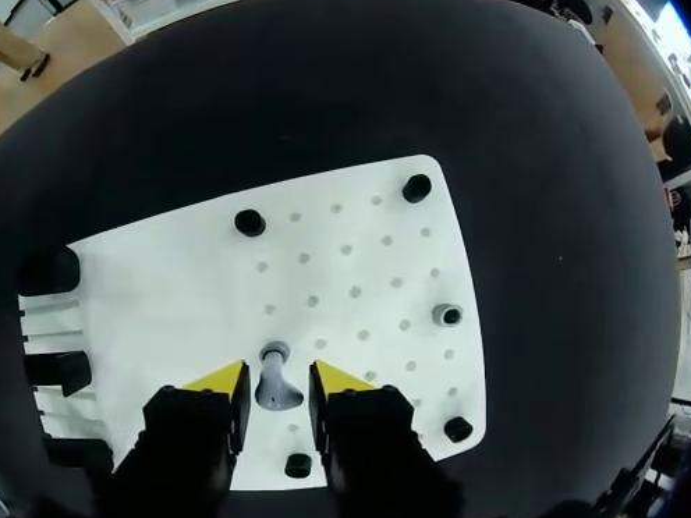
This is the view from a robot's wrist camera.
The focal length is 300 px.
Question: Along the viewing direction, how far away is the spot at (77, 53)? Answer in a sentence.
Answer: I'd say 84.7 centimetres.

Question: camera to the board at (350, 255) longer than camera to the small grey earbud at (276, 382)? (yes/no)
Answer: yes

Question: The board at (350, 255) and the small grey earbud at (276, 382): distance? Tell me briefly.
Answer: roughly 6.5 centimetres

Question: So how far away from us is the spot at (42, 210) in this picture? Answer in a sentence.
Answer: That's 13.1 centimetres.

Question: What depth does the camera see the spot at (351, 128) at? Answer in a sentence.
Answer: It's about 14.9 centimetres away.

